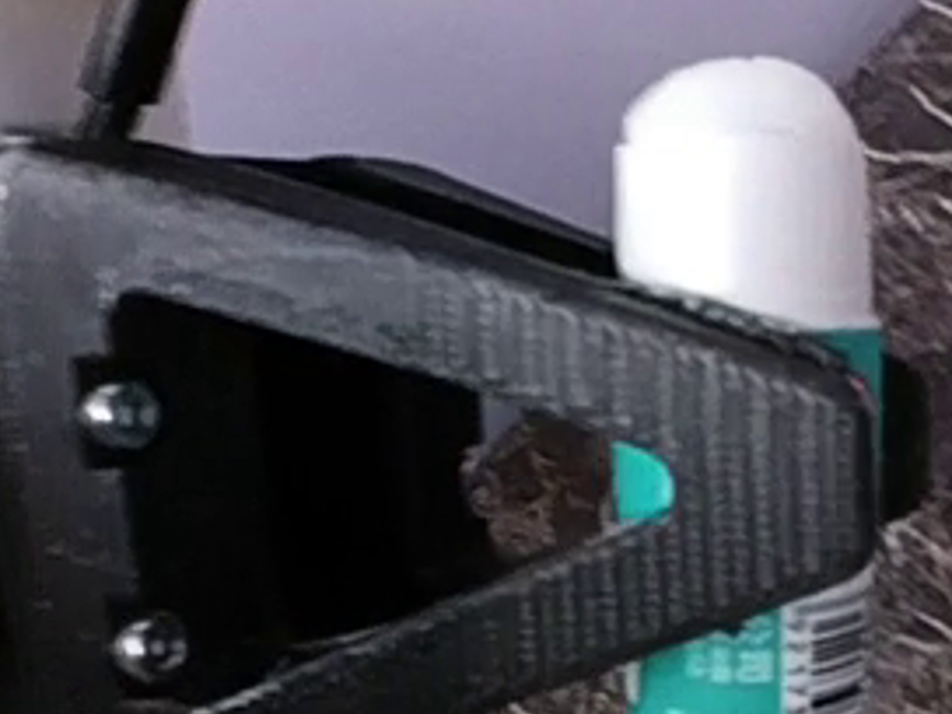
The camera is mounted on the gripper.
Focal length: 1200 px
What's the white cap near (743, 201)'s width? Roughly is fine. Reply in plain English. I'd put it at 2 centimeters.
